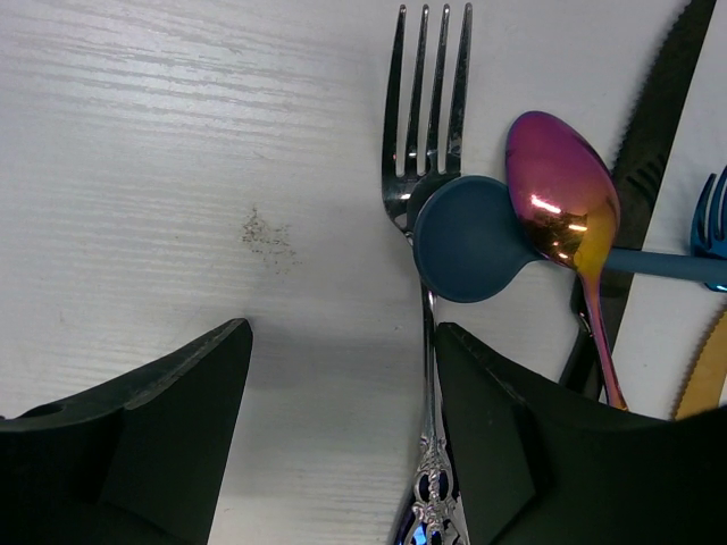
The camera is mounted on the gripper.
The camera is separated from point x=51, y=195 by 13.5 centimeters.
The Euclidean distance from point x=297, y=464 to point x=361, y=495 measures 2.8 centimeters.
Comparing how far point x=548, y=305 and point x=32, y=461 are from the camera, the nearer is point x=32, y=461.
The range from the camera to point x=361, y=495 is 16.9 centimeters.
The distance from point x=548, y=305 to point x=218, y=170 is 12.1 centimeters.
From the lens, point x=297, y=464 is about 16.3 centimeters away.
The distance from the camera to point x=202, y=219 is 14.0 centimeters.
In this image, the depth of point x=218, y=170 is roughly 13.8 centimeters.
